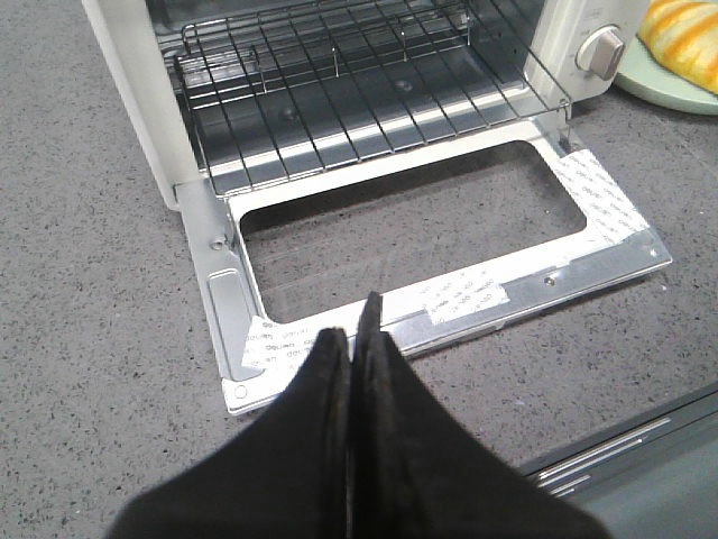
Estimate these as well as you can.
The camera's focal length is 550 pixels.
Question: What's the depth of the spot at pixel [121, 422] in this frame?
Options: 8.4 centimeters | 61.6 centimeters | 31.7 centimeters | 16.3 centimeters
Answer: 31.7 centimeters

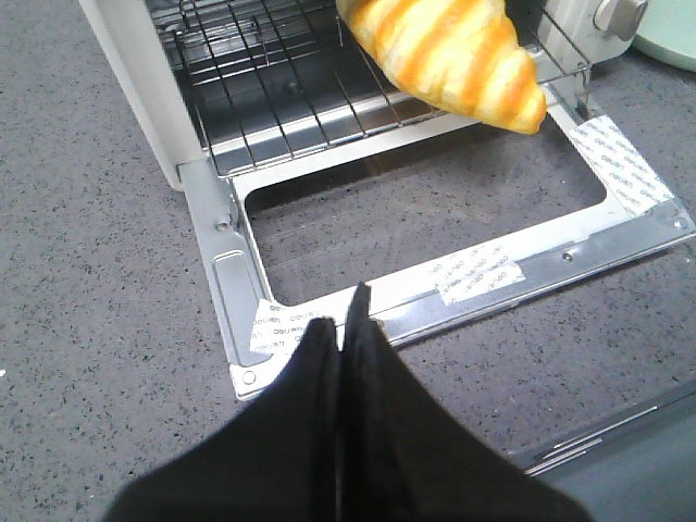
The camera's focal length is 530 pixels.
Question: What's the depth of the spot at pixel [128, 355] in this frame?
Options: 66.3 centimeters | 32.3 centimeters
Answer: 32.3 centimeters

